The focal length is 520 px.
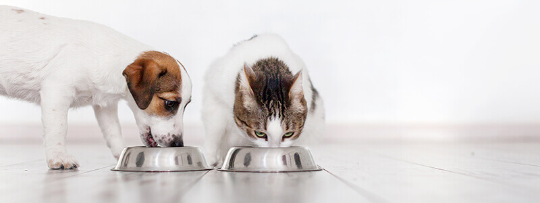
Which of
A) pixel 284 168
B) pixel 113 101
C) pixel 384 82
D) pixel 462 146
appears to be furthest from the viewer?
pixel 384 82

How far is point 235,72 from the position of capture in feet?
8.80

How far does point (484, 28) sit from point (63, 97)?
4726 mm

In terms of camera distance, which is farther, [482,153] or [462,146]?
[462,146]

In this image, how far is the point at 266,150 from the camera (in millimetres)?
2254

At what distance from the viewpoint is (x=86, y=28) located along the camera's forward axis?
273cm

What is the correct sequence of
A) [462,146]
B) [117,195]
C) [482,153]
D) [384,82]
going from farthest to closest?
[384,82], [462,146], [482,153], [117,195]

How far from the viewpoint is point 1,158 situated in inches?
131

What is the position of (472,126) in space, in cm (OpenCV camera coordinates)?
(229, 28, 588)

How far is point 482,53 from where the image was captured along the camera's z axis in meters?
5.72

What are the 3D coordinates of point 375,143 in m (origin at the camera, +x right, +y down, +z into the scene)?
(1.12, 0.45, 5.50)

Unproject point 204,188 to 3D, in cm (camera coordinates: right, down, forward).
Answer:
(-21, 27, 163)

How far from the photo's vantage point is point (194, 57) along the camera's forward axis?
545cm

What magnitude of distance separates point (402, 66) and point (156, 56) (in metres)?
3.65

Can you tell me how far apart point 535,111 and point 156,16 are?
14.1 feet

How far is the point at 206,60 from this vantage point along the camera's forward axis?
5.46 meters

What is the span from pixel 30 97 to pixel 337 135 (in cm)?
383

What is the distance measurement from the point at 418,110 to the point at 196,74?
2.45 metres

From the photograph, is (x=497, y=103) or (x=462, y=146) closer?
(x=462, y=146)

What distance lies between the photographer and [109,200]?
1367 millimetres

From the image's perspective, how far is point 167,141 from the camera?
252cm

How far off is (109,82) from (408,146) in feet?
10.2

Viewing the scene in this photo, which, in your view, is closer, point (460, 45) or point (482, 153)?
point (482, 153)
